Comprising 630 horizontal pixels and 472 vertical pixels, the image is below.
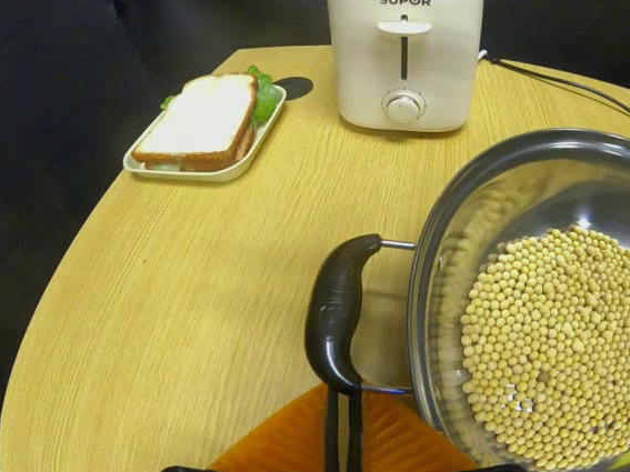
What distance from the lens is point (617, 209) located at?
177 mm

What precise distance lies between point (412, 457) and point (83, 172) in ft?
2.026

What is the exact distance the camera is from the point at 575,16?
0.330 m

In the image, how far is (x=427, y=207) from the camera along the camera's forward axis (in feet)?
0.794

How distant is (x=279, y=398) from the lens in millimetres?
172

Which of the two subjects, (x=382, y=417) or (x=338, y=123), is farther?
(x=338, y=123)

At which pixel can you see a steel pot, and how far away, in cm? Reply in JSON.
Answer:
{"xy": [599, 198], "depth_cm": 18.1}

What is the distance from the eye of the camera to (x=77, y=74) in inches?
16.07

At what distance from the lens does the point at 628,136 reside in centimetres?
26.5

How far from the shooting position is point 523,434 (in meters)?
0.134

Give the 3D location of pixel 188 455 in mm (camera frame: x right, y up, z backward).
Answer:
(-74, -136, -152)

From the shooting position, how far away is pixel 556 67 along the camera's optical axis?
0.422m

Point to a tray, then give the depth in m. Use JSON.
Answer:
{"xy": [212, 177], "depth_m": 0.267}

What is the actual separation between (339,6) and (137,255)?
251 mm

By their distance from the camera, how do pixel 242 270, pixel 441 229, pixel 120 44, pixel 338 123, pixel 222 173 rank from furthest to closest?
pixel 120 44
pixel 338 123
pixel 222 173
pixel 242 270
pixel 441 229

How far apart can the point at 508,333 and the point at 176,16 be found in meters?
0.671

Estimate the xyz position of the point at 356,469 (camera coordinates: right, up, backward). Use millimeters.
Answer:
(10, -75, -80)

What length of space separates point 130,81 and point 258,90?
0.356 m

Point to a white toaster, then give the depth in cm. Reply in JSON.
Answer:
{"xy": [405, 48], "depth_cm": 21.7}

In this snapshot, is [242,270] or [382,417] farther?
[242,270]
